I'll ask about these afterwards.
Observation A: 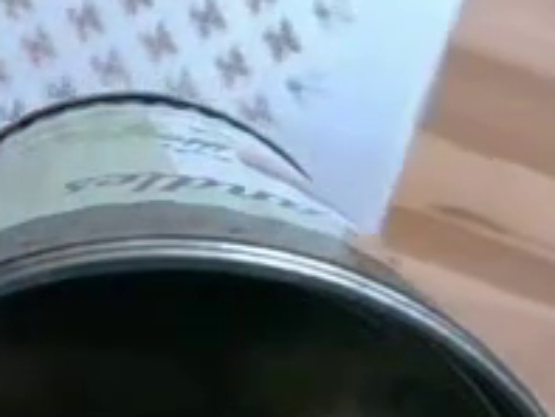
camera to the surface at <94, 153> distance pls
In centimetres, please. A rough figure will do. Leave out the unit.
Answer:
10
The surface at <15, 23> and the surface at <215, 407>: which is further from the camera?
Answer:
surface at <15, 23>
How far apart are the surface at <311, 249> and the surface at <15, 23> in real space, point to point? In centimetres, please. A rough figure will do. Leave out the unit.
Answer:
14
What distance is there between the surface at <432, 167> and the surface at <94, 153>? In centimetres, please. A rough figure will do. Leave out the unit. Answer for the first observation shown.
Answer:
27
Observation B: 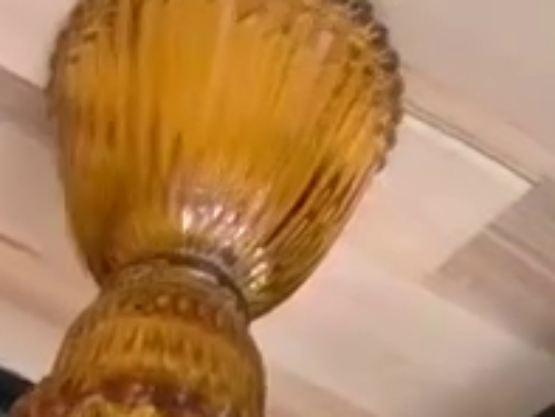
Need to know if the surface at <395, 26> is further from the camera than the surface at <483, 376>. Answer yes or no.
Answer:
No.
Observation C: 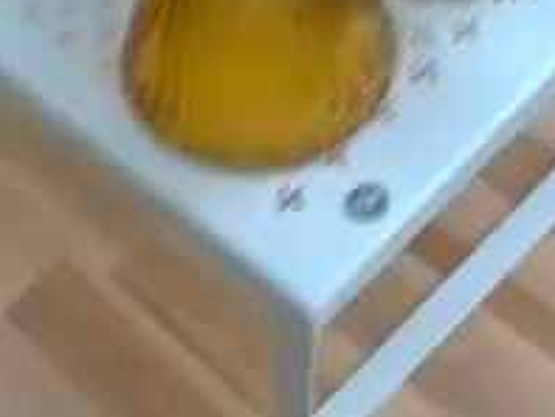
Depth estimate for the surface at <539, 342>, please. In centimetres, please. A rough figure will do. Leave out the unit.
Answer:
38
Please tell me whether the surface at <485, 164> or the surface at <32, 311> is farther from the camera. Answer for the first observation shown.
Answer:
surface at <485, 164>
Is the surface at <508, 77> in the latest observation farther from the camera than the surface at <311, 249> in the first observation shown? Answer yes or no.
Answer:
Yes.
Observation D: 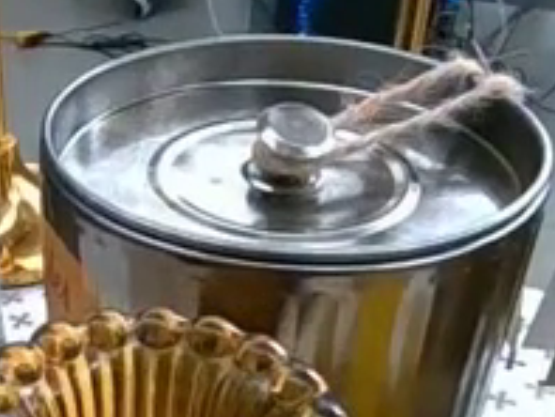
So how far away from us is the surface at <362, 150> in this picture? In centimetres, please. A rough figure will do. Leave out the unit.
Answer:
15
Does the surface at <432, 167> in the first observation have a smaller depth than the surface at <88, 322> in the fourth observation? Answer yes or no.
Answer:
No.
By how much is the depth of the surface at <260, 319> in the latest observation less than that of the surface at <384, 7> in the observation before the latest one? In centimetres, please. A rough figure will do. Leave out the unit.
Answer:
13
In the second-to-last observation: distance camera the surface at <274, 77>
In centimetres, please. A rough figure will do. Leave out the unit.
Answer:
22
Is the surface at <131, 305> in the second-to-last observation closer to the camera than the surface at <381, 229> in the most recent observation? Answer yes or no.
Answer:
No.
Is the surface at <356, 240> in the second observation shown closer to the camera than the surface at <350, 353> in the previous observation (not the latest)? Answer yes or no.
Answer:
Yes.
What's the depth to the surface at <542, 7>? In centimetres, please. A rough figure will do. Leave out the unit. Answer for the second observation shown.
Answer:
18
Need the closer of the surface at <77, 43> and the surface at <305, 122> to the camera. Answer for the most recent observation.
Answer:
surface at <305, 122>
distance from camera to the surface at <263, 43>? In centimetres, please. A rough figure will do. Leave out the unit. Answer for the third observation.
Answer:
21
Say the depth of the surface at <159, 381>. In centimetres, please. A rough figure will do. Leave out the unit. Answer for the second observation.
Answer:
12
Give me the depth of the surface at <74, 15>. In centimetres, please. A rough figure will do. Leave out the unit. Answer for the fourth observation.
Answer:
372
